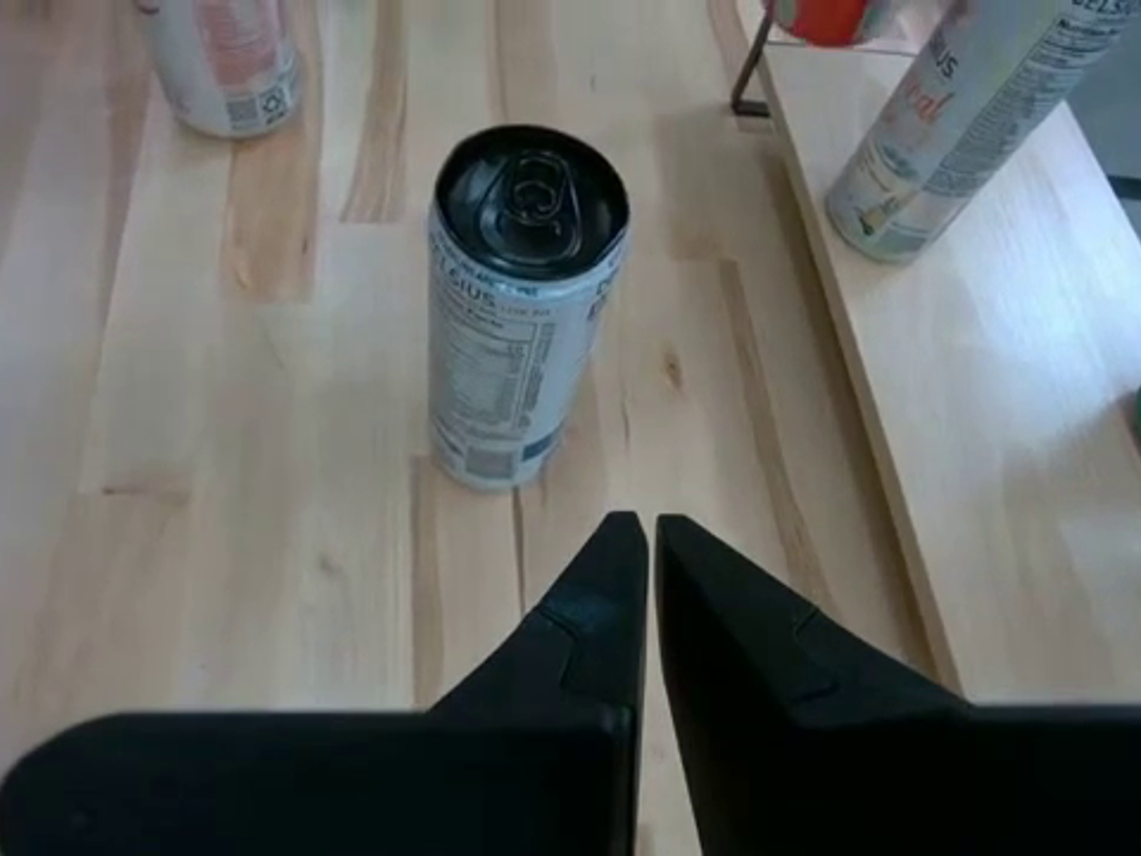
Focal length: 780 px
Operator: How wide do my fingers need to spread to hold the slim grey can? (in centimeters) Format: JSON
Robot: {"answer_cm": 5.1}
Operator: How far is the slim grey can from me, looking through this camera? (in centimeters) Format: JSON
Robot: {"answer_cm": 21.5}
